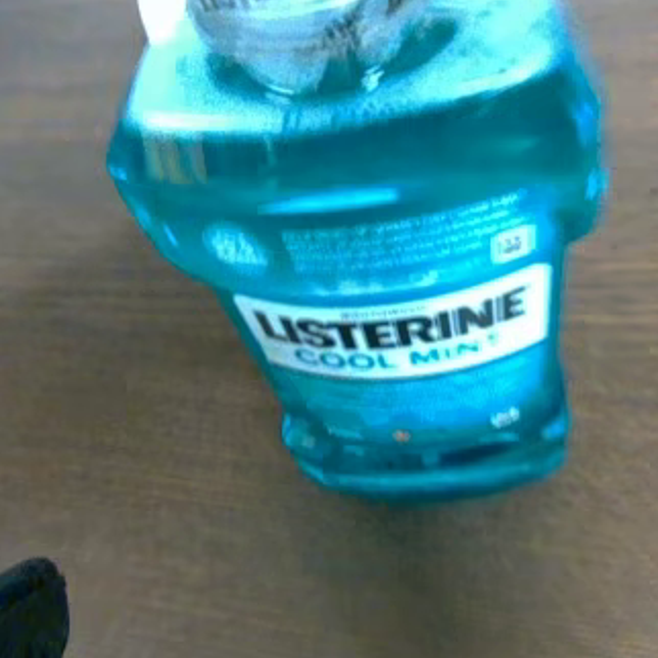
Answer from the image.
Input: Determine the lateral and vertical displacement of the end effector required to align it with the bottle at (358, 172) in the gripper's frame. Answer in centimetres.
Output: 0.3 cm left / 5.6 cm up
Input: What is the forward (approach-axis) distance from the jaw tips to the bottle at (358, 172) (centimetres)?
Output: approx. 1.9 cm
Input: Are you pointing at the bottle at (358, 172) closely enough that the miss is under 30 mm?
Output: no
